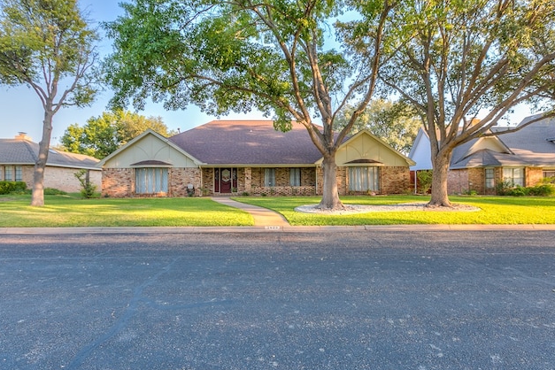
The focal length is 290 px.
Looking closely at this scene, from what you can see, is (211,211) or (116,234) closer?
(116,234)

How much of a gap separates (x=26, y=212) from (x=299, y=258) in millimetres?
12586

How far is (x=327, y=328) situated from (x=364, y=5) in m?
10.6

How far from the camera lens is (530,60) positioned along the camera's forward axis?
1340 cm

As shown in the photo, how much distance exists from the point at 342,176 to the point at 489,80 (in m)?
11.2

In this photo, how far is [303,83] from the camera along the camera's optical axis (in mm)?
14196

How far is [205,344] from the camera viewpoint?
113 inches

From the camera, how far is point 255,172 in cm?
2311

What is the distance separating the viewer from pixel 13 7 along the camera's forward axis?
14284 mm

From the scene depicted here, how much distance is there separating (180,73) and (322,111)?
6217mm

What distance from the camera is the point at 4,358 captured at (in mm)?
2635

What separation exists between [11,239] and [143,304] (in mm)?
6799

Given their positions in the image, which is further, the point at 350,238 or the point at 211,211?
the point at 211,211

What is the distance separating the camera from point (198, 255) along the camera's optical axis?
20.6ft

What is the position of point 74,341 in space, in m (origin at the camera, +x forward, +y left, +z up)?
(2.93, 2.03, -1.56)

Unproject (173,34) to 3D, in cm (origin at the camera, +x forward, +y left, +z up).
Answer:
(962, 342, 492)

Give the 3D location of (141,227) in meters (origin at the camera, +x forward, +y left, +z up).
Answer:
(9.49, 4.40, -1.35)

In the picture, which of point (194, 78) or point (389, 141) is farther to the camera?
point (389, 141)

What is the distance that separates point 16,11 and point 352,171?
21.7 metres

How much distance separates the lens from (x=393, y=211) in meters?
12.2

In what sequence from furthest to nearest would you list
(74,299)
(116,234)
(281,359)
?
(116,234) > (74,299) > (281,359)

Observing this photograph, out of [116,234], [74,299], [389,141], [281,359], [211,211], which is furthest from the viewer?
[389,141]

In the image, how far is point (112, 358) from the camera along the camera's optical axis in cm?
265
